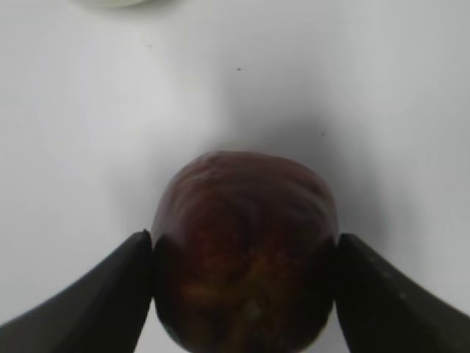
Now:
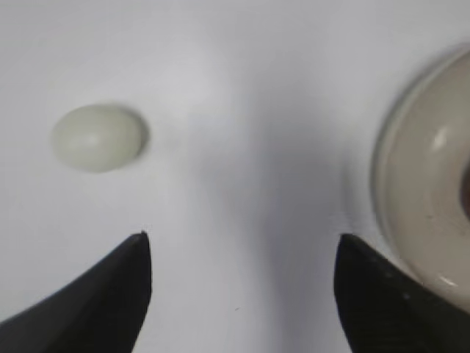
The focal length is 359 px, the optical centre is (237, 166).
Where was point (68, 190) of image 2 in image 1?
[38, 85]
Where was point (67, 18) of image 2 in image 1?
out of view
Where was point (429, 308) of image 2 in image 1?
on the gripper
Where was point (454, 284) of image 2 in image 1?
out of view
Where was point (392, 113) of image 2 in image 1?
out of view
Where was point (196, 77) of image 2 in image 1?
out of view
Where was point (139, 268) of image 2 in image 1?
on the gripper
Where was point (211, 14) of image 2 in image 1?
out of view
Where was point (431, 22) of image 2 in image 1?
out of view
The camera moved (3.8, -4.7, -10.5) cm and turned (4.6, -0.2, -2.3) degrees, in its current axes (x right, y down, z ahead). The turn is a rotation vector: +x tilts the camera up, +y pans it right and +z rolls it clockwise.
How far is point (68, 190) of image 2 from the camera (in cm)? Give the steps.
In image 1: (38, 85)
Lens distortion: small
Without the rotation = (38, 85) rotated by (-4.6, 0.2, 2.3) degrees = (45, 107)
Parallax in y = 107 − 190 = -83 px
Pixels from centre = 107 − 166 = -59 px
Depth = (focal length × move down − pixels from centre × move ahead) ÷ parallax = (359 × (-4.7) − (-59) × (-10.5)) ÷ (-83) = (-1687.3 − 619.5) ÷ (-83) = -2306.8 ÷ (-83) = 27.8 cm
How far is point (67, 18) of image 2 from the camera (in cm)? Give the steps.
In image 1: out of view, so can't triangulate
Depth ≈ 26.0 cm
